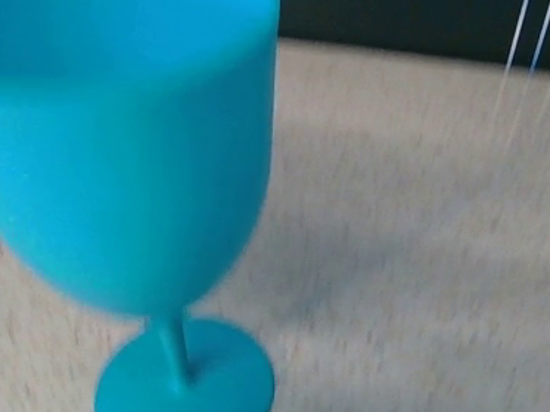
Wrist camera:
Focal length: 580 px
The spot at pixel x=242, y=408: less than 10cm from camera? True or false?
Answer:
False.
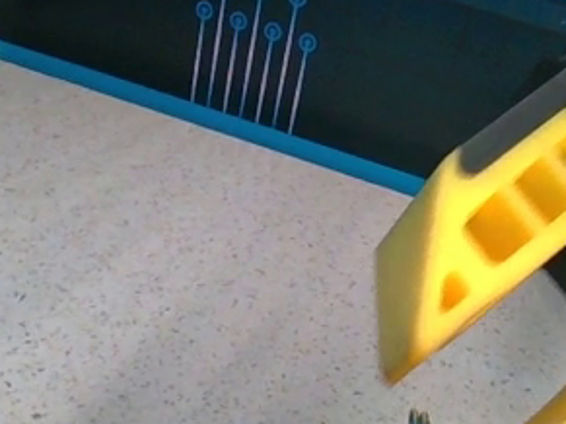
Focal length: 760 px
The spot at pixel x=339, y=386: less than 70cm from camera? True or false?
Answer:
True.
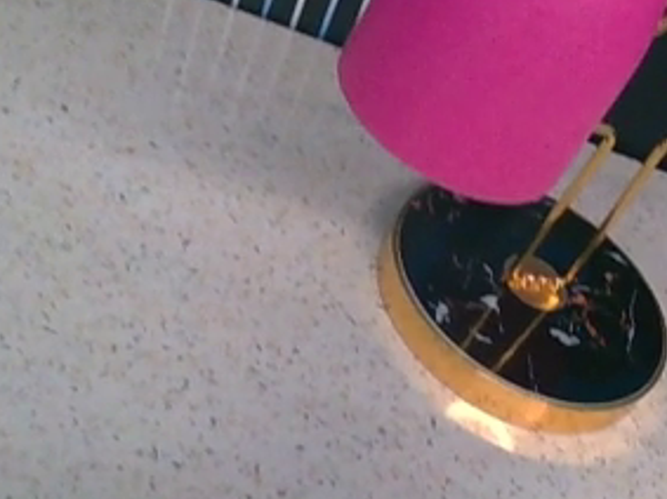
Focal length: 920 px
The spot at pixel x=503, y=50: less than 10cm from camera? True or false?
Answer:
False.
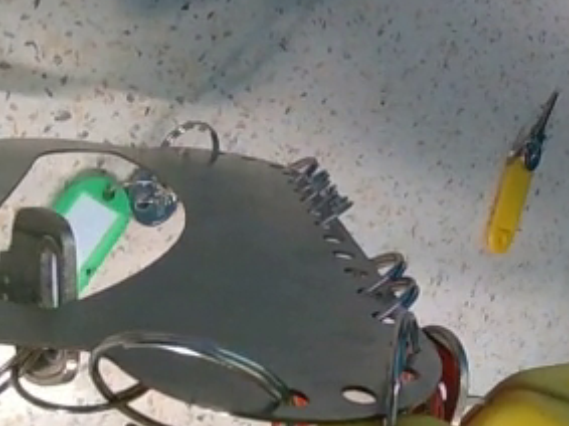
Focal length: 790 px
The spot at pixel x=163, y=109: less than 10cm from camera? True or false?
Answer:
False.
